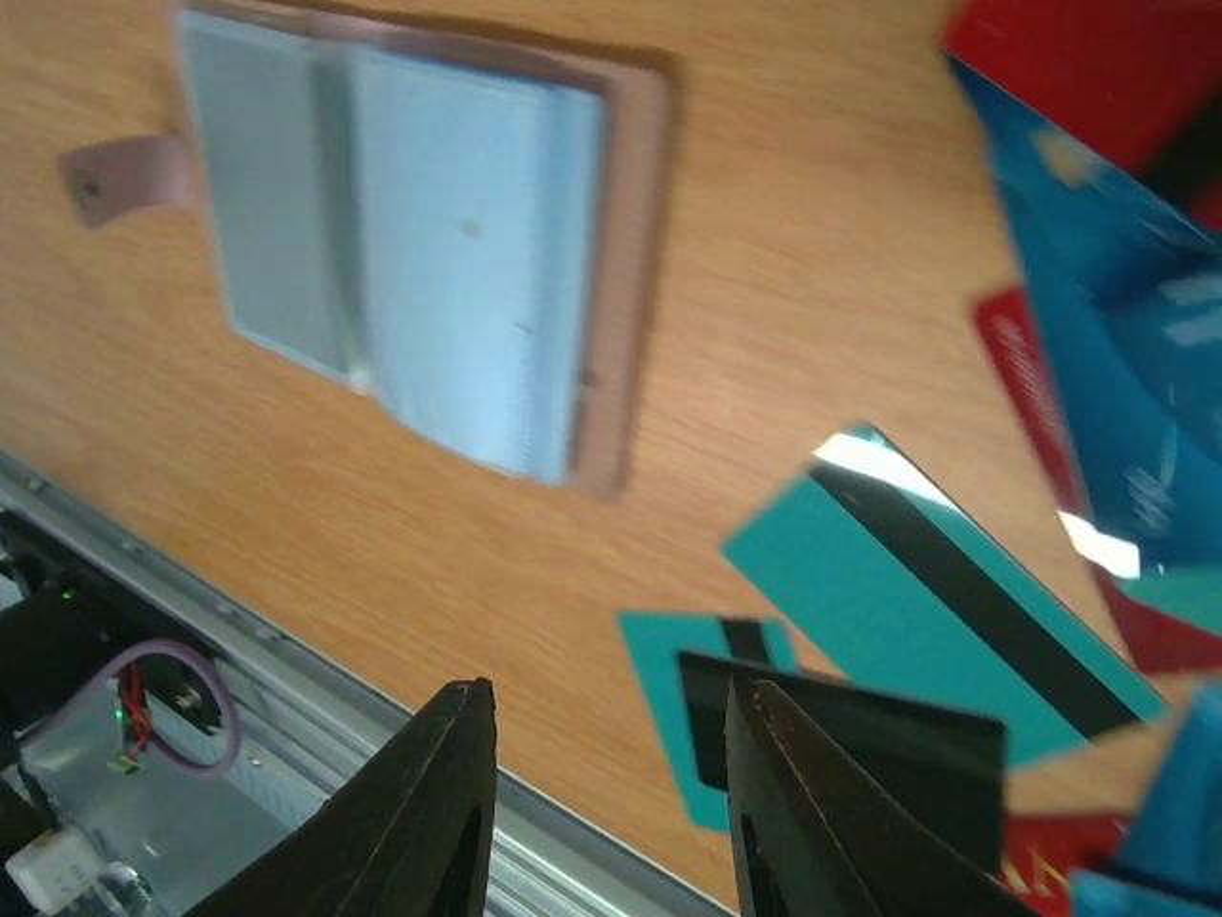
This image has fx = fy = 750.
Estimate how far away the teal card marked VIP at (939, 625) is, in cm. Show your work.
Real size ~ 8.4 cm
Edges: (789, 485), (1071, 748)
Size in the image = sqrt((1071 - 789)**2 + (748 - 485)**2) = 386 px
Distance = focal length * real size / size in the image = 750 * 8.4 / 386 = 16.3 cm
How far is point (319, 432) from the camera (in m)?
0.260
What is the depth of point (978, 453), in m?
0.148
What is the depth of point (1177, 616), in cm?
14.1
